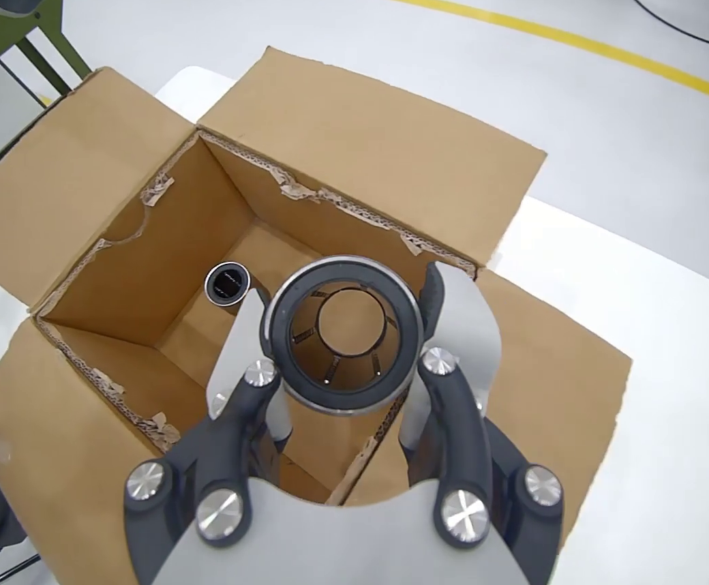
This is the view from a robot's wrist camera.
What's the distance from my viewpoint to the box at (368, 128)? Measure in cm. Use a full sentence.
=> The depth of the box at (368, 128) is 28.1 centimeters.
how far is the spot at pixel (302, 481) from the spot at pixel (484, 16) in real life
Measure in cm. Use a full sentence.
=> Measured in 3D, the distance from the spot at pixel (484, 16) to the spot at pixel (302, 481) is 198.7 centimeters.
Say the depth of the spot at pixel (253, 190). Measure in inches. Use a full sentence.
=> From where the picture was taken, the spot at pixel (253, 190) is about 14.4 inches away.
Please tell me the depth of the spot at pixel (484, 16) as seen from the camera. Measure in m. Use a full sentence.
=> Looking through the camera, the spot at pixel (484, 16) is about 1.442 meters away.
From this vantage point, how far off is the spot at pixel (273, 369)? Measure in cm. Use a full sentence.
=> From the viewpoint of this photo, the spot at pixel (273, 369) is 9.0 centimeters away.
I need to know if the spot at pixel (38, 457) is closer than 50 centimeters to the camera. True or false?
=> True.
